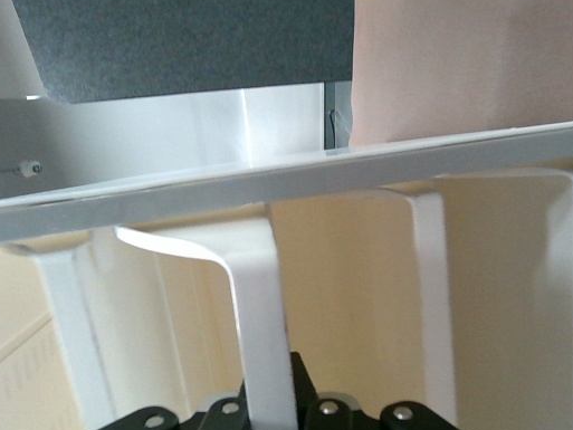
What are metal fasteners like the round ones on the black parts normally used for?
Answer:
They are normally used to hold parts firmly together.
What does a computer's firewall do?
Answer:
Blocks unwanted network traffic
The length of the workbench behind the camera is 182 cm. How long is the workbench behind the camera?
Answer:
182 cm
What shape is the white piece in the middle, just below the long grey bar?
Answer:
It is a flat strip that bends at a rounded corner, like an upside-down L.
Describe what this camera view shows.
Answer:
A long pale grey bar runs across the picture, with bent white strips and cream-coloured surfaces beneath it. Above the bar are a dark grey textured panel, a shiny pale surface and a pinkish-beige surface. Black parts with round metal fasteners can be seen along the bottom edge.
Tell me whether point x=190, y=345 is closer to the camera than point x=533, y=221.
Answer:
No.
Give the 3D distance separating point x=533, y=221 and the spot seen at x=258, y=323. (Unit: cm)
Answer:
15.2
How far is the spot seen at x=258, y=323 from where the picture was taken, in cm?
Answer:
11.4
